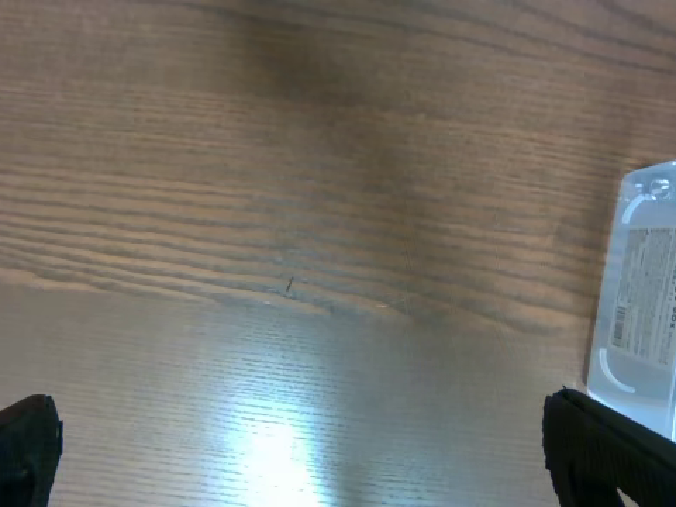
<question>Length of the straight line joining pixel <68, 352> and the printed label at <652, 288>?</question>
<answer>37.7 cm</answer>
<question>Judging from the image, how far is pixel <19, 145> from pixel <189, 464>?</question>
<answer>24.8 cm</answer>
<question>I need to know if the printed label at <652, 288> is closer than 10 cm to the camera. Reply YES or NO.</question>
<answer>NO</answer>
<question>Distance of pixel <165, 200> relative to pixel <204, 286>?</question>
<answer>6.4 cm</answer>
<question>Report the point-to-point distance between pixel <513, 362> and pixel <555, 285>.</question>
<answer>6.3 cm</answer>
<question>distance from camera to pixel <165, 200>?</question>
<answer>30.6 cm</answer>
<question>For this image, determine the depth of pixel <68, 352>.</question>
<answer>30.5 cm</answer>
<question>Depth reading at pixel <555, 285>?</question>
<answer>33.1 cm</answer>
